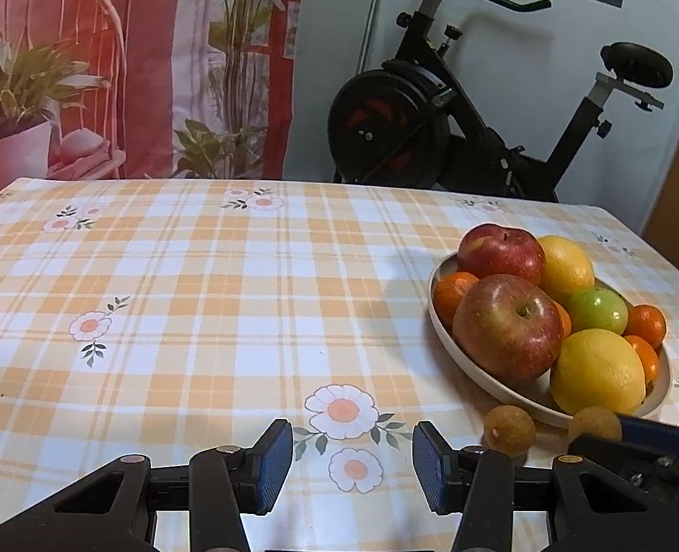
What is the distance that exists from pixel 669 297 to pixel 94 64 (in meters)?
0.83

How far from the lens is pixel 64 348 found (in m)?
0.24

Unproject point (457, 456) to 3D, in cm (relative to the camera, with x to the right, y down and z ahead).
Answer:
(3.2, 4.8, 10.8)

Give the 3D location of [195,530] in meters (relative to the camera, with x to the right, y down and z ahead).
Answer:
(-0.026, 0.044, 0.065)

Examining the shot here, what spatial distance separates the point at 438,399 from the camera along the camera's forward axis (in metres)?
0.24

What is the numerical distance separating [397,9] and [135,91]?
1.25 metres

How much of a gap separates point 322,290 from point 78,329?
0.18m

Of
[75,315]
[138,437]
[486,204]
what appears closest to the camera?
[138,437]

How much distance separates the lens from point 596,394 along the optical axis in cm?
20.3

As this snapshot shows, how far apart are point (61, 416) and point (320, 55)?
60.62 inches

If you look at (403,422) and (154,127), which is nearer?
(403,422)

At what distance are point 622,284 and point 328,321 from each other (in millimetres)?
329

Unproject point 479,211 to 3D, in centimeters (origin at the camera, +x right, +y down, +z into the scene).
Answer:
(16.4, -8.0, 49.8)

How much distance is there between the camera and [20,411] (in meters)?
0.19

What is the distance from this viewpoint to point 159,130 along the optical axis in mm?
727

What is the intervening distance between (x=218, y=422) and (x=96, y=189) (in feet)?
1.20

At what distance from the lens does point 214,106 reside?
2.706 ft

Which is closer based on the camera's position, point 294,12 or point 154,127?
point 154,127

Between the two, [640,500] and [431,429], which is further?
[431,429]

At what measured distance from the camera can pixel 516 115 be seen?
135.2 centimetres

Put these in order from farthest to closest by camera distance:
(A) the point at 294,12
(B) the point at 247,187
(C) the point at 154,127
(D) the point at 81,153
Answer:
(A) the point at 294,12, (C) the point at 154,127, (D) the point at 81,153, (B) the point at 247,187

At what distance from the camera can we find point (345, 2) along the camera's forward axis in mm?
1399

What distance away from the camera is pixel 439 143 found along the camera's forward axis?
129.4 cm
